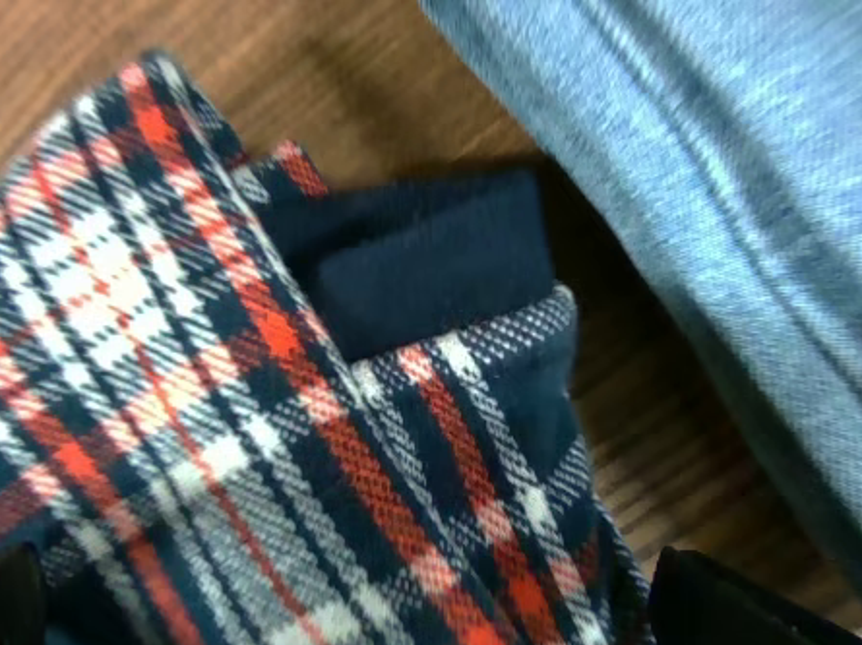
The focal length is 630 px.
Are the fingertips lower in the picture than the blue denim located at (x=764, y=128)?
yes
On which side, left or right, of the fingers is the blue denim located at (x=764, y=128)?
right
